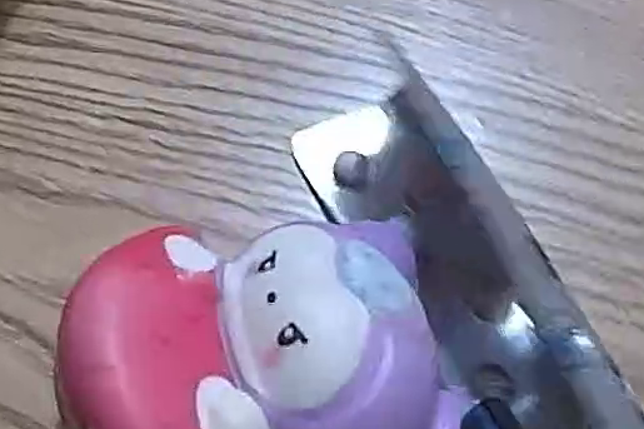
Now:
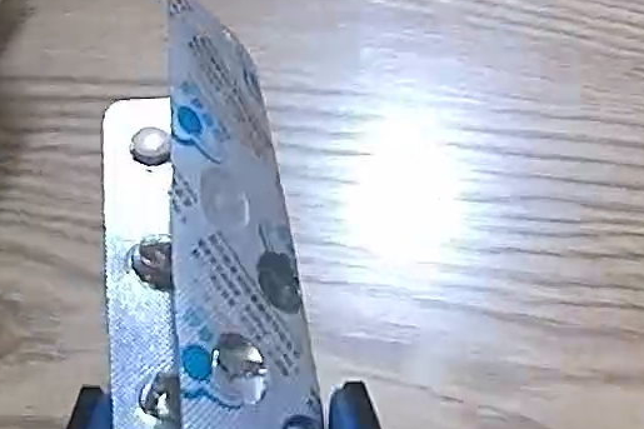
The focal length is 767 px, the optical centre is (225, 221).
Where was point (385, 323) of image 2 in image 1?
out of view
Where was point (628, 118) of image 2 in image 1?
out of view
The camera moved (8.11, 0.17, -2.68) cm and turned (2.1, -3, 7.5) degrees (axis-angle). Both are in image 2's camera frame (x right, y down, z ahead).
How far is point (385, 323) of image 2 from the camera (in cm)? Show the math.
Same point in image 1: out of view, so can't triangulate
Depth by eye ~ 17.2 cm
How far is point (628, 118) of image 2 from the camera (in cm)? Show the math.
Same point in image 1: out of view, so can't triangulate
Depth by eye ~ 19.1 cm
